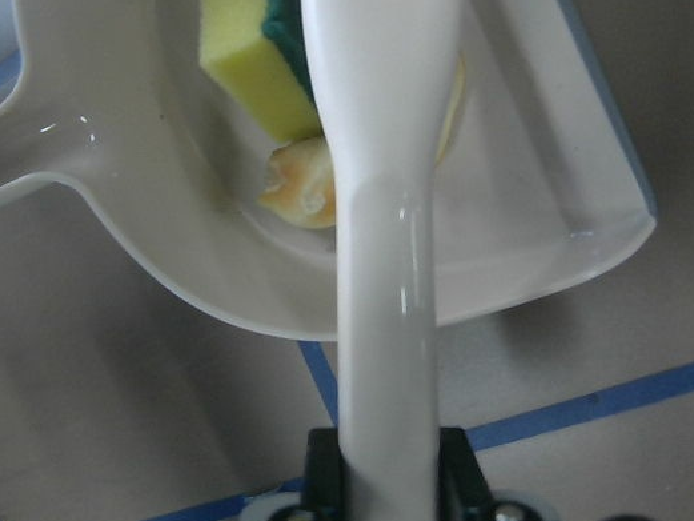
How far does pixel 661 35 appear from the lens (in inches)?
7.91

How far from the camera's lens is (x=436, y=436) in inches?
5.52

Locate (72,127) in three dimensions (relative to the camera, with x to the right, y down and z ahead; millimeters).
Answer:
(-112, -54, 250)

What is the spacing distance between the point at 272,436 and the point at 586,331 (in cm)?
14.7

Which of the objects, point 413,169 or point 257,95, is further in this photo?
point 257,95

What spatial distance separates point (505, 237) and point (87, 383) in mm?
225

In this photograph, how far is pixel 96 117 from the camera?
0.826ft

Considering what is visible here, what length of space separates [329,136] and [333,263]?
114 mm

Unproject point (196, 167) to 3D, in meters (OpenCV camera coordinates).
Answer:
(-0.065, -0.040, 0.264)

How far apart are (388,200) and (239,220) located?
0.14 m

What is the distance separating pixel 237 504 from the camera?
301 mm

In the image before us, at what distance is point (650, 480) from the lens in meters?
0.23

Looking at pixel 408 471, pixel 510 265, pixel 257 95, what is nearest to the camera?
pixel 408 471

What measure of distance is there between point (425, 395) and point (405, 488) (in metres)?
0.02

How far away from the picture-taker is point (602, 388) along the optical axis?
0.755ft

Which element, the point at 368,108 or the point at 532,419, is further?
the point at 532,419

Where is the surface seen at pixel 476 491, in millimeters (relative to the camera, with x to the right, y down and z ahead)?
(26, 47, 126)

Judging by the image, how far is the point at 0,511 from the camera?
1.185 feet

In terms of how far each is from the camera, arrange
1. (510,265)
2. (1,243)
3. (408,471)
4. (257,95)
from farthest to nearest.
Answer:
(1,243) → (510,265) → (257,95) → (408,471)

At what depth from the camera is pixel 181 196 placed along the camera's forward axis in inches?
10.25

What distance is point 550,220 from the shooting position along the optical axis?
0.22 metres

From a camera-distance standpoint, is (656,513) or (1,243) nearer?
(656,513)

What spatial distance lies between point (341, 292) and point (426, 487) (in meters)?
0.05
